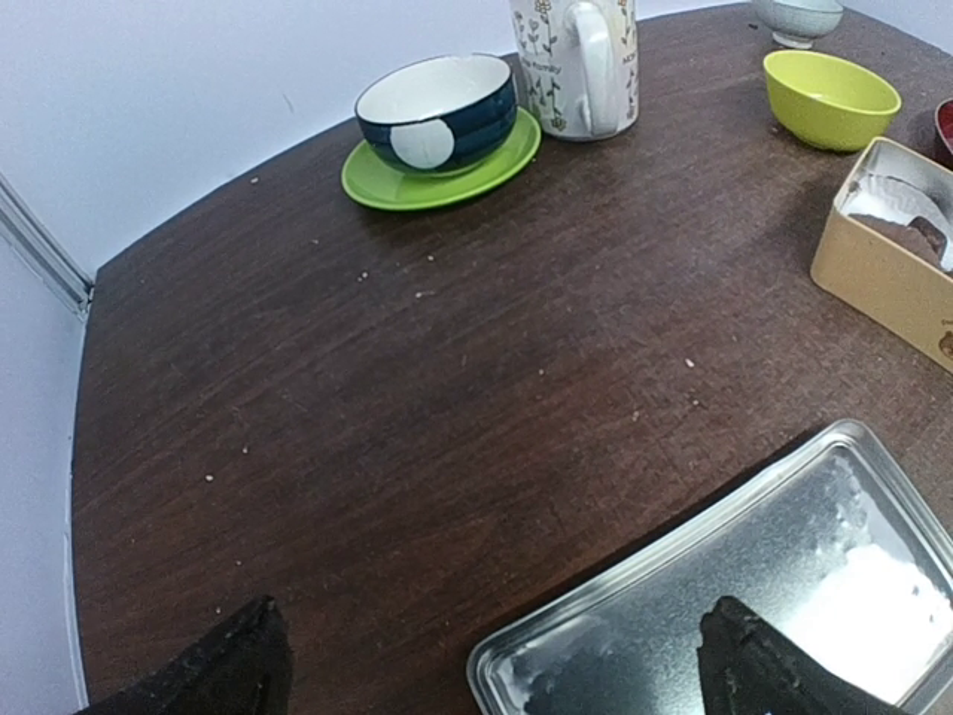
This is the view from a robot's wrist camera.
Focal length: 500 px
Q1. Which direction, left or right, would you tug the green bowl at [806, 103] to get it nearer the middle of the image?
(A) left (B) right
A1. A

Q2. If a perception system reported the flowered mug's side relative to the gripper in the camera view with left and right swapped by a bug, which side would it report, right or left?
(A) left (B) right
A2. A

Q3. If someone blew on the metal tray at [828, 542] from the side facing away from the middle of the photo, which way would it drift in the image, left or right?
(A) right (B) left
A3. B

